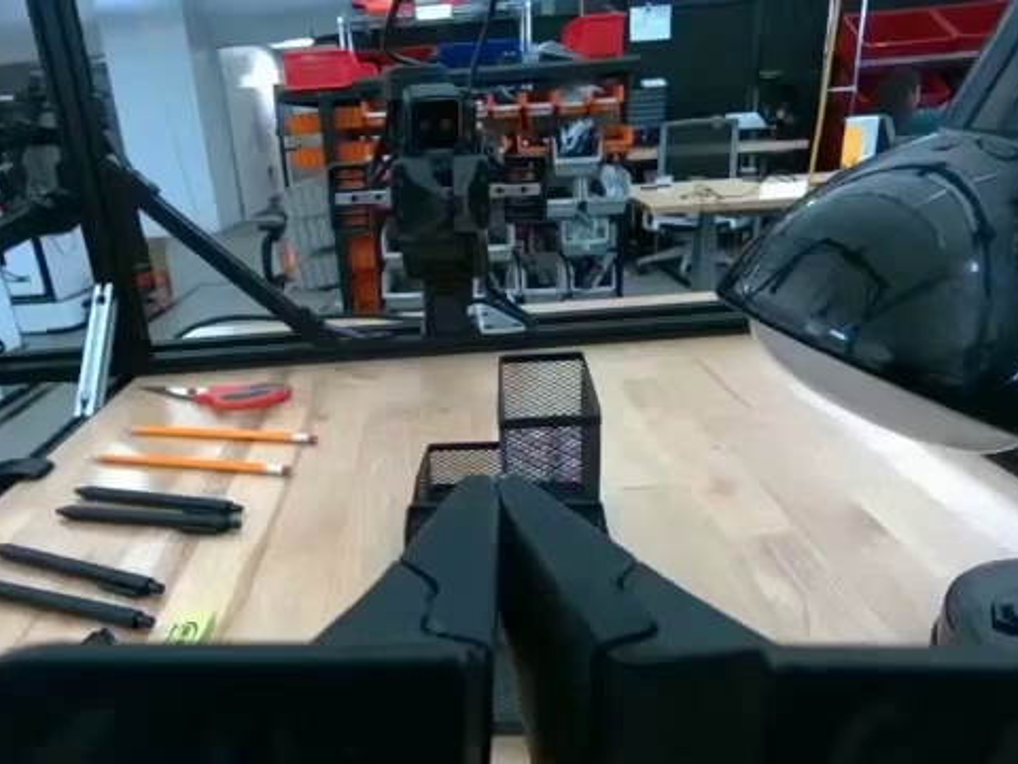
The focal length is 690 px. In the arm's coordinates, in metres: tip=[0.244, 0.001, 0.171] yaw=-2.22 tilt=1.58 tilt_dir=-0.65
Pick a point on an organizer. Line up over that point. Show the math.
Organizer: at (543, 427)
Going straight down, the gripper lands: below the image
Gap right in the image ≈ 0.043 m
Gap up in the image ≈ 0.236 m
Image right, in the arm's axes = (cos(yaw), sin(yaw)) = (cos(-2.22), sin(-2.22)) = (-0.605, -0.797)
Image up, in the arm's axes = (-sin(yaw), cos(yaw)) = (0.797, -0.605)
Move = gap right · image right + gap up · image up = 0.043 · (-0.605, -0.797) + 0.236 · (0.797, -0.605) = (0.162, -0.177) m
New position = tip + move = (0.244, 0.001) + (0.162, -0.177) = (0.406, -0.176) m
Distance to move = √(0.162² + (-0.177)²) = 0.240 m
Lined up to begin with (within 0.02 m)? 0.240 ≥ 0.02, so no
